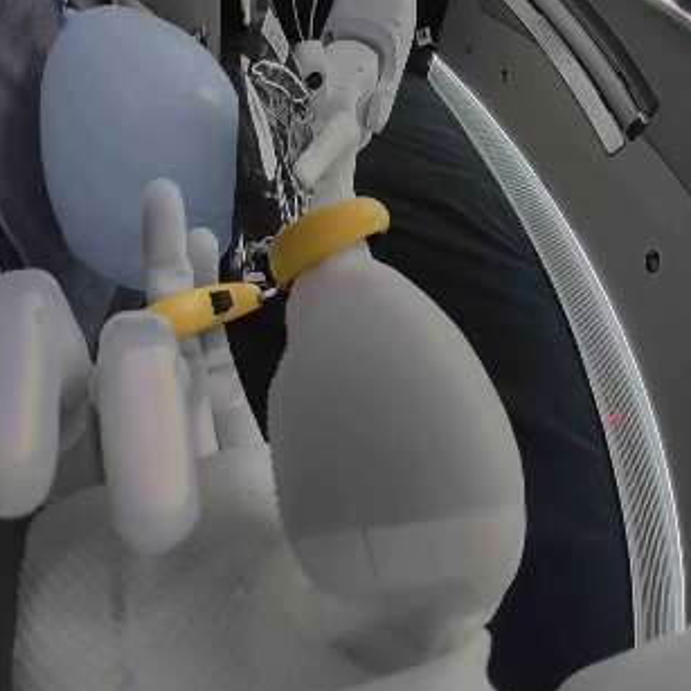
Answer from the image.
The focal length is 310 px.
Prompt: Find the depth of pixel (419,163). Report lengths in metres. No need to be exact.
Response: Roughly 1.5 m

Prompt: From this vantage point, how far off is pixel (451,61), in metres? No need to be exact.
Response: Roughly 2.1 m

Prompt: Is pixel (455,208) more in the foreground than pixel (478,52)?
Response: Yes

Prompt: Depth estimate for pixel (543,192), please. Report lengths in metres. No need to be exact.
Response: Roughly 1.4 m

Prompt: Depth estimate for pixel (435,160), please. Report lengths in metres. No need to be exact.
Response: Roughly 1.6 m

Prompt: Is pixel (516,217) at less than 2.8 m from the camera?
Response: Yes

